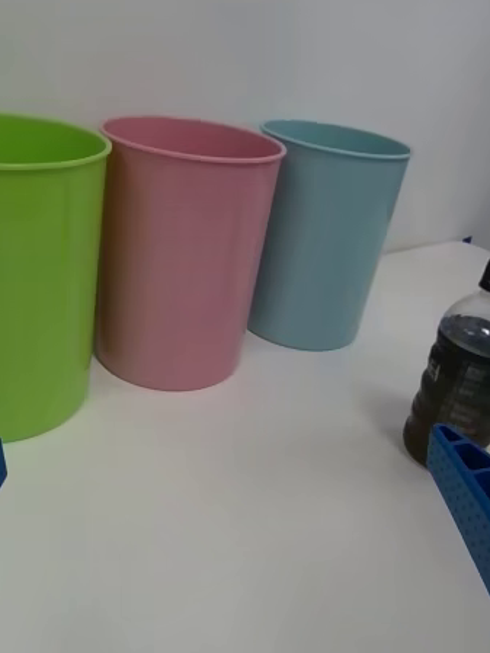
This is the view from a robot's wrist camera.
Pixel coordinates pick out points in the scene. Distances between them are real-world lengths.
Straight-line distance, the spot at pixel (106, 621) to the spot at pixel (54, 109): 40.4 cm.
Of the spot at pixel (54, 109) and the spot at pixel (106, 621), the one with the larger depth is the spot at pixel (54, 109).
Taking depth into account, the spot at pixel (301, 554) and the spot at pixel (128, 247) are 25.6 cm apart.
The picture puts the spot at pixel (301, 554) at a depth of 37.8 cm.
